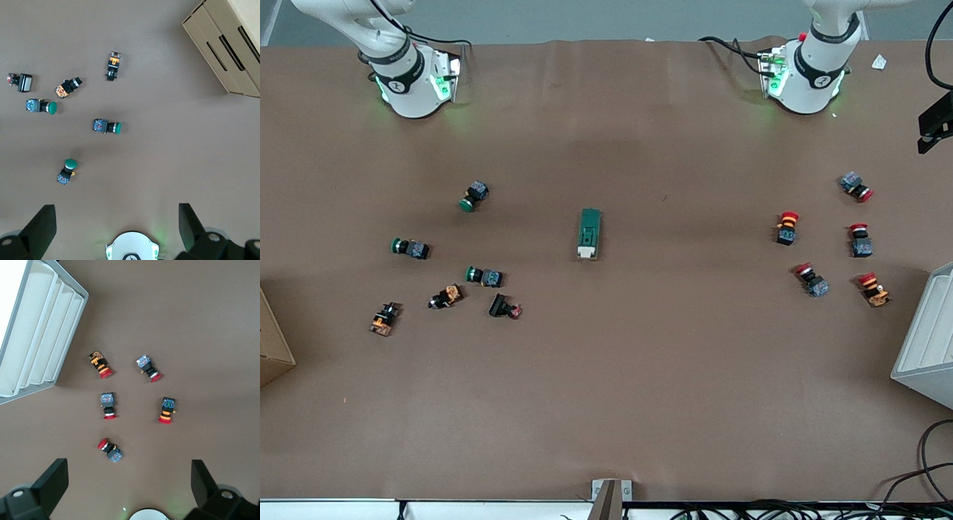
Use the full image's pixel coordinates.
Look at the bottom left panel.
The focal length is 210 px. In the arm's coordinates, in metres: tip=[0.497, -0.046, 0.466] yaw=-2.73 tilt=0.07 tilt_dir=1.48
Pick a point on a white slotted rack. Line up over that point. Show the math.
White slotted rack: at (5, 341)
Spot straight below the gripper: (144, 389)
Gap right in the image ≈ -0.215 m
Gap up in the image ≈ 0.122 m
Image right, in the arm's axes = (cos(yaw), sin(yaw)) = (cos(-2.73), sin(-2.73)) = (-0.916, -0.400)
Image up, in the arm's axes = (-sin(yaw), cos(yaw)) = (0.400, -0.916)
Move = gap right × image right + gap up × image up = -0.215 × (-0.916, -0.400) + 0.122 × (0.400, -0.916) = (0.246, -0.026) m
New position = tip + move = (0.497, -0.046) + (0.246, -0.026) = (0.743, -0.072) m
Length of the move = √(0.246² + (-0.026)²) = 0.247 m
Already lined up (within 0.02 m)? 0.247 ≥ 0.02, so no
